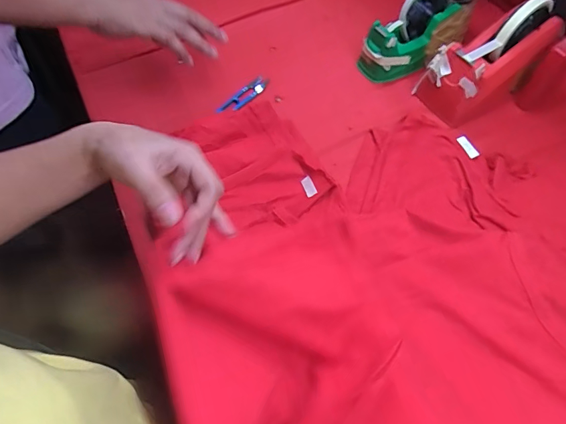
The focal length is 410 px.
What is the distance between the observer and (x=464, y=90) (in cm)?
52.5

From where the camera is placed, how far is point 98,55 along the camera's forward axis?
0.621 metres

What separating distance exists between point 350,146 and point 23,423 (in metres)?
0.455

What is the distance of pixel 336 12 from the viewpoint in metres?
0.670

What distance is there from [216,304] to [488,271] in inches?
11.48

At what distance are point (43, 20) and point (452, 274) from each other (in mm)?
531

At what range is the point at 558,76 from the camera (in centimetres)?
55.1

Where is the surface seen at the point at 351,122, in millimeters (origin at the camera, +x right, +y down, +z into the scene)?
(95, -125, 569)

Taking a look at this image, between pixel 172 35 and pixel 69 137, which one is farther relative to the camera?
pixel 172 35

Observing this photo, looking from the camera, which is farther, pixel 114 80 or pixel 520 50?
pixel 114 80

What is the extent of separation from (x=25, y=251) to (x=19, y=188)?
1.014 metres

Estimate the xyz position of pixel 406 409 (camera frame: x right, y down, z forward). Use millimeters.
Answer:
(111, 177, 367)

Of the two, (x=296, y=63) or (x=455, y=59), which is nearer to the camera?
(x=455, y=59)

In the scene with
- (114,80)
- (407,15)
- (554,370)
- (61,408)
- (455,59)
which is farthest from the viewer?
(114,80)

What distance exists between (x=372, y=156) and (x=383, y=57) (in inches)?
5.79

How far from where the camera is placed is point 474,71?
0.507 m

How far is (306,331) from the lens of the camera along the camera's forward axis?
0.346 m

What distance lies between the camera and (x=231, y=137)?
1.716 feet

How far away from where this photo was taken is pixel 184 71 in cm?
63.8

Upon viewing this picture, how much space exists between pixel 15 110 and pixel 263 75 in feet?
1.206

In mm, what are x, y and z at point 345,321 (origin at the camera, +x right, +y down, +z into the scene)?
(55, 96, 358)

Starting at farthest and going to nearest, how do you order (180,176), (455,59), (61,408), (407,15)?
1. (407,15)
2. (455,59)
3. (180,176)
4. (61,408)

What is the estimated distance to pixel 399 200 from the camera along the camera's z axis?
50.6cm
